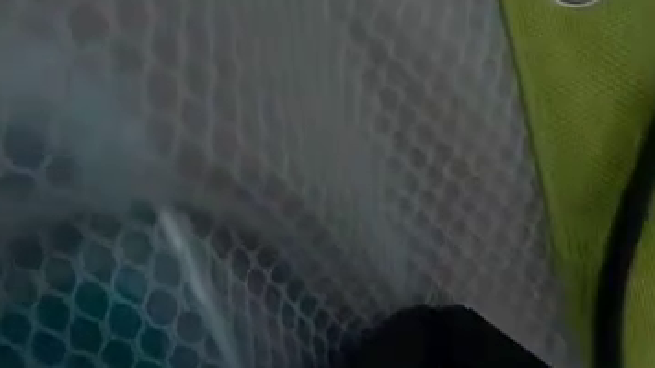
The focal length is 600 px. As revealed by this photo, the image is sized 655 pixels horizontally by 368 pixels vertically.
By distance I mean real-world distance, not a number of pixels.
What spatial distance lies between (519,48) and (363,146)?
0.118 feet

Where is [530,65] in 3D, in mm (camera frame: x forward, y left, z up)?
(115, -39, 23)

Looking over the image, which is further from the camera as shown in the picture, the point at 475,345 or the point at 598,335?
the point at 598,335

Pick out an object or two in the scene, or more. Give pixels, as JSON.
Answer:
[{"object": "white mesh", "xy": [385, 284]}]

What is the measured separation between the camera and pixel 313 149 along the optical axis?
107mm

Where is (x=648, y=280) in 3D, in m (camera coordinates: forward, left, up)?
(0.115, -0.065, -0.019)

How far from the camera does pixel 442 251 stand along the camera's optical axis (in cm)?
11.7

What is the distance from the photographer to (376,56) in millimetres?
111

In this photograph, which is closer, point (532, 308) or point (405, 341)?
point (405, 341)

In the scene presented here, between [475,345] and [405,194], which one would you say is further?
[405,194]

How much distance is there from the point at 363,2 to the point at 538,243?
58 millimetres

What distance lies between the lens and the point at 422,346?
0.276ft

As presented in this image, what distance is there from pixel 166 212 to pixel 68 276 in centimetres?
1.6

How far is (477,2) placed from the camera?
4.47 inches

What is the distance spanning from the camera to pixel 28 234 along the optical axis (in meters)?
0.086

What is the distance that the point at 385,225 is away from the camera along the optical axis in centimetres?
11.4

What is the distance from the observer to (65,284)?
8.7 centimetres
